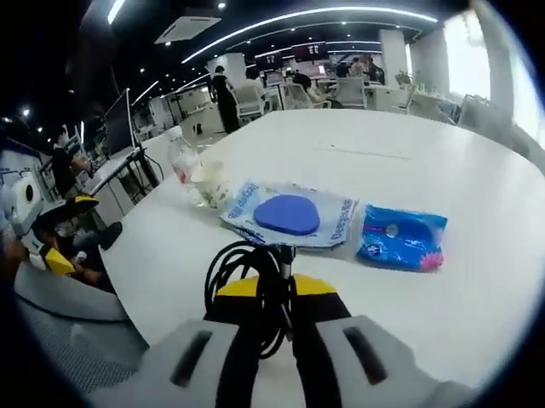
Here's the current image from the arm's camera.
<question>If I'm looking through this camera, how far away is the surface at 196,96 in meters? A rough figure will do.</question>
<answer>4.6 meters</answer>
<question>By what amount is the surface at 226,115 deeper than the surface at 342,274 in meters? A rough figure will do.</question>
<answer>3.2 meters</answer>
<question>How much deeper does the surface at 356,93 sit in the image than the surface at 307,299 in meters? A rough figure will do.</question>
<answer>2.3 meters</answer>
